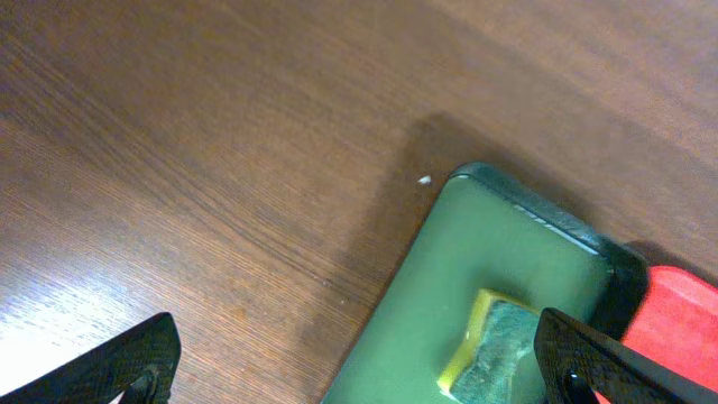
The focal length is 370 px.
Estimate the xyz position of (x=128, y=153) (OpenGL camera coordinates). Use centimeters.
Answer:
(-19.8, 4.2, -31.0)

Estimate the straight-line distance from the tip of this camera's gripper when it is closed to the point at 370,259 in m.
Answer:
0.22

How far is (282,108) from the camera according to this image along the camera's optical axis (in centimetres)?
31.7

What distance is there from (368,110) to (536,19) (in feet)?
0.58

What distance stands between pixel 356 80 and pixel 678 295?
352 millimetres

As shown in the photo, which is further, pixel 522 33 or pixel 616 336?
pixel 522 33

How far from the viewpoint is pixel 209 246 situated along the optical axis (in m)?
0.31

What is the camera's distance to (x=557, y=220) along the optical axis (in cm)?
30.7

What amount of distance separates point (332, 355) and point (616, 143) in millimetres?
320

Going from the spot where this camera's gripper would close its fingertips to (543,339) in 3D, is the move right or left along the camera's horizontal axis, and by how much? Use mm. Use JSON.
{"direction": "right", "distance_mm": 47}

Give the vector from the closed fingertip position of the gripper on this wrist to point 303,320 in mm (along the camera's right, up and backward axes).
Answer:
(-48, -68, -219)

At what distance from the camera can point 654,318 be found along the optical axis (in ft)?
1.08

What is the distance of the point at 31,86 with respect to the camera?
307 mm

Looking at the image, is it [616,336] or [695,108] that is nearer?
[616,336]

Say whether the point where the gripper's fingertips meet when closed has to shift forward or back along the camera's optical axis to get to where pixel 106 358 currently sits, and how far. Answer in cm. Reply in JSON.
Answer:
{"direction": "back", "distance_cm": 2.4}

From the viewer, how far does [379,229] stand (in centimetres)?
31.9

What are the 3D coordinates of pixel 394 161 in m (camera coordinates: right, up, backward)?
(0.030, 0.037, -0.321)

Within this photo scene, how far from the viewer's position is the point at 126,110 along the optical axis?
0.31 metres

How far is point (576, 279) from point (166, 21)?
1.399 feet

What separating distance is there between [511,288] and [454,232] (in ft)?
0.23

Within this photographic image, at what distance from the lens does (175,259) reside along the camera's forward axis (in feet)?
1.02

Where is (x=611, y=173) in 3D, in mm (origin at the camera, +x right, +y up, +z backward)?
(231, 27, -331)

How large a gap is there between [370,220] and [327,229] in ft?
0.13

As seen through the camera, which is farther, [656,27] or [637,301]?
[656,27]

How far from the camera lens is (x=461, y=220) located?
0.32 metres
